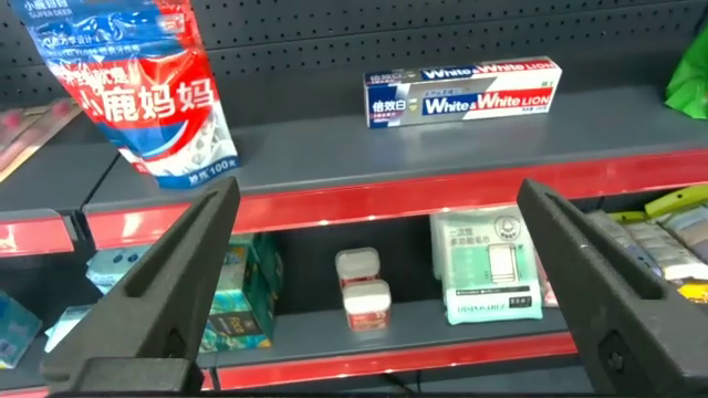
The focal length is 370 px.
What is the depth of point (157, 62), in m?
0.32
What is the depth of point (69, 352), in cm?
6.6
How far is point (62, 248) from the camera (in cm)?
40.1
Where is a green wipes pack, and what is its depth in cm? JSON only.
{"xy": [490, 275], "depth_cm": 68.2}
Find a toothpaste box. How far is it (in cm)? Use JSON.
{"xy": [495, 88], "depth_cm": 42.3}
